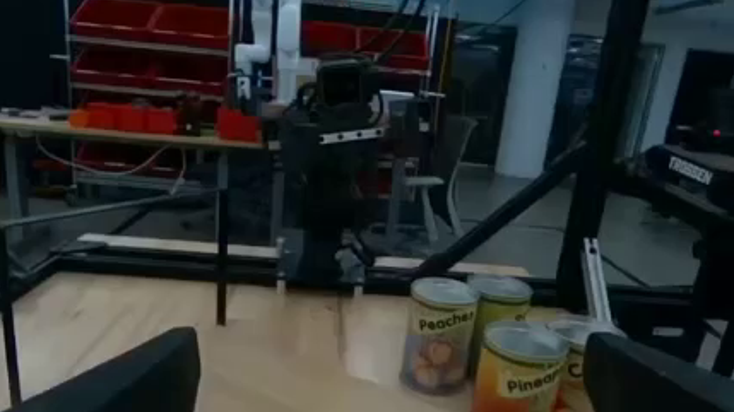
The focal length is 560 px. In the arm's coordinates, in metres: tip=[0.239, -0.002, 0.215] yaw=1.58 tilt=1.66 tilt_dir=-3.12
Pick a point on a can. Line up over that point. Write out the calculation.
Can: at (524, 353)
Spot straight below the gripper: below the picture
Error right in the picture ≈ 0.134 m
Error up in the picture ≈ 0.300 m
Picture right, in the arm's axes = (cos(yaw), sin(yaw)) = (cos(1.58), sin(1.58)) = (-0.009, 1.000)
Picture up, in the arm's axes = (-sin(yaw), cos(yaw)) = (-1.000, -0.009)
Move = error right × picture right + error up × picture up = 0.134 × (-0.009, 1.000) + 0.300 × (-1.000, -0.009) = (-0.301, 0.131) m
Target = tip + move = (0.239, -0.002) + (-0.301, 0.131) = (-0.062, 0.129) m
Distance to move = √((-0.301)² + 0.131²) = 0.328 m
Lined up before the move (within 0.02 m)? 0.328 ≥ 0.02, so no
